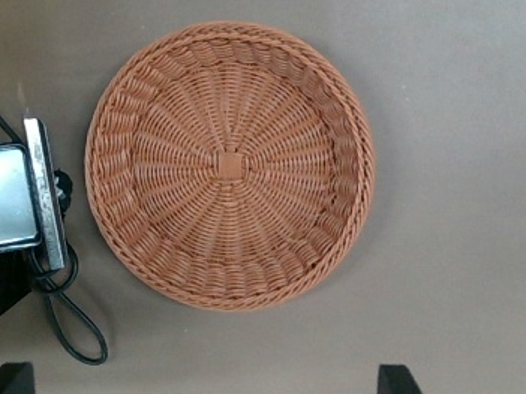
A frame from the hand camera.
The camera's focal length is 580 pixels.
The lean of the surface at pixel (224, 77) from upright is 85°.
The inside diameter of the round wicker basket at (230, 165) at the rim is 27.2 cm.
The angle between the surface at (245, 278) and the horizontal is 49°.
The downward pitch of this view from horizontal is 80°.
